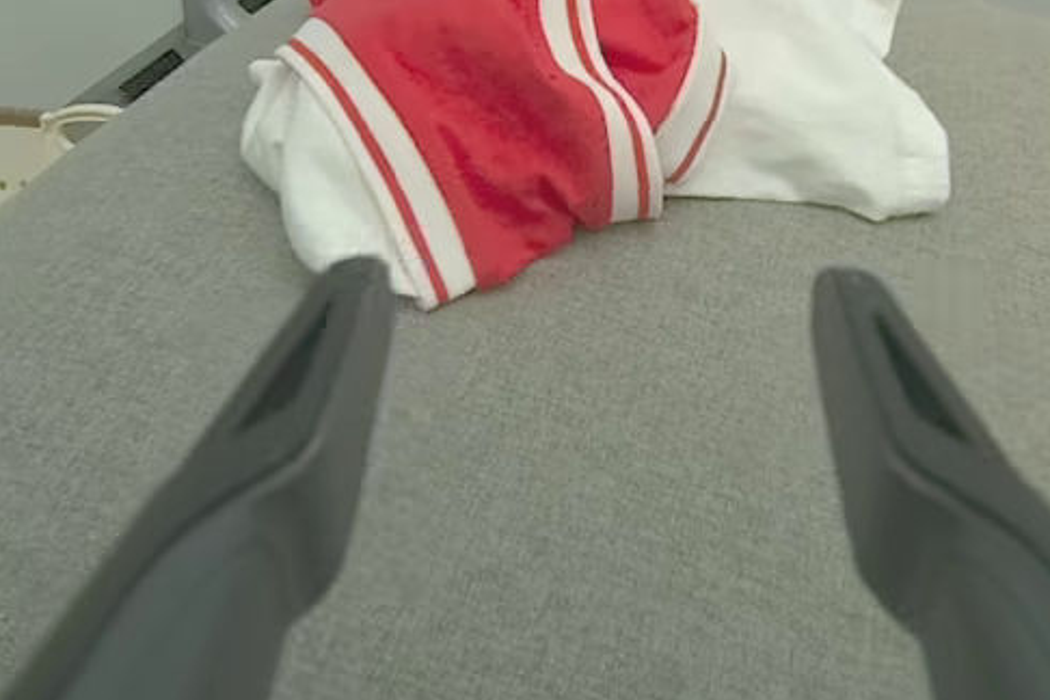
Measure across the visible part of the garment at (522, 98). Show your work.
True span: about 23.6 cm
Endpoints: (245, 153), (892, 26)
Apparent span = sqrt((892 - 245)^2 + (153 - 26)^2) = 659 px
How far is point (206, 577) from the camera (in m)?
0.07
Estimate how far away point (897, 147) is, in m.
0.36
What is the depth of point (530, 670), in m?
0.24
